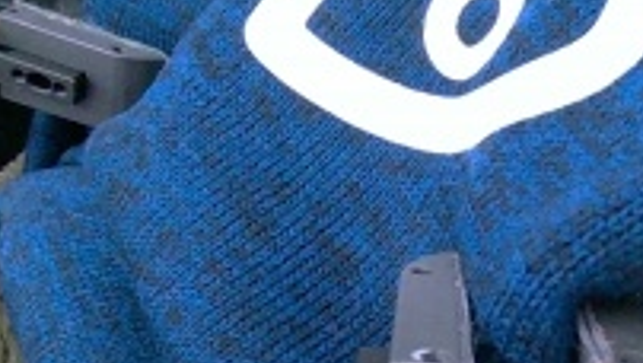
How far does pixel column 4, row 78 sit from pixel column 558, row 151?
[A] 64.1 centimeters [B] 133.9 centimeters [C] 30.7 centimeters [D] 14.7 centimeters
[D] 14.7 centimeters
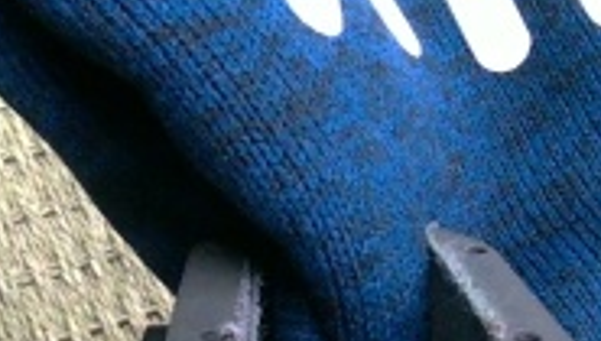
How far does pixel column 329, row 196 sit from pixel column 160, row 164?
2.7 centimeters.
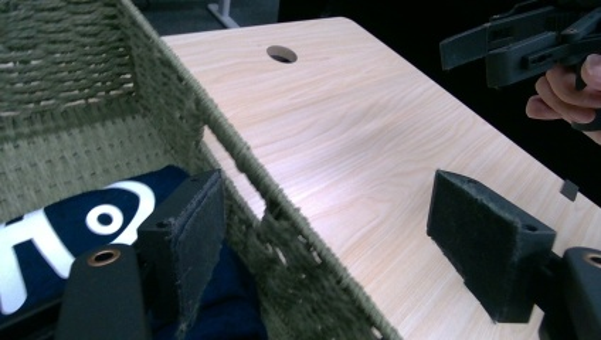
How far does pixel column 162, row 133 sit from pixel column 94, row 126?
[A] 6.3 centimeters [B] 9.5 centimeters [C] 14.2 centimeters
[A] 6.3 centimeters
